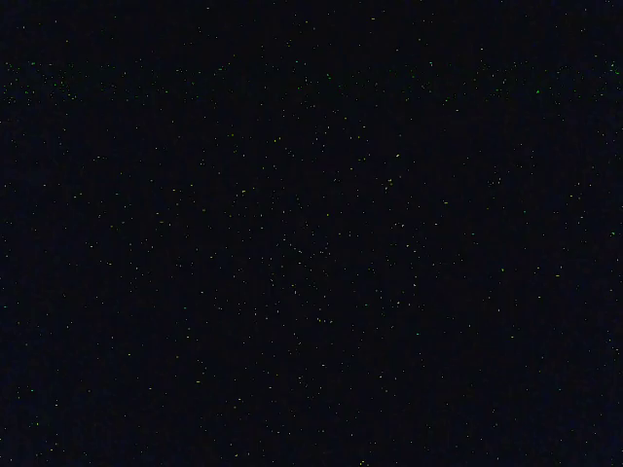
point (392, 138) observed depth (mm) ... 30
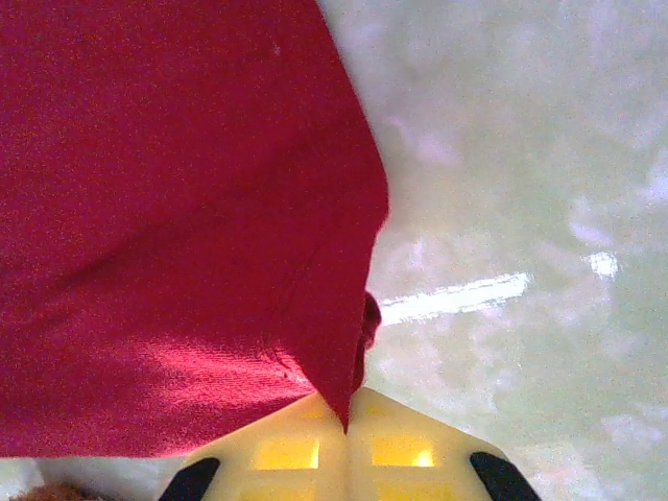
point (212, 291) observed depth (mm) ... 181
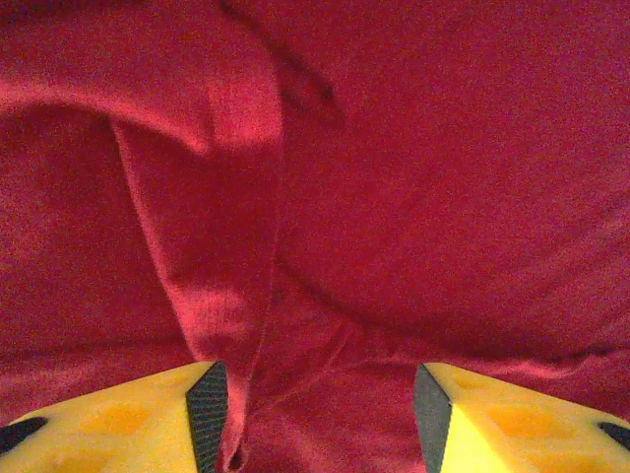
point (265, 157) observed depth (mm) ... 151
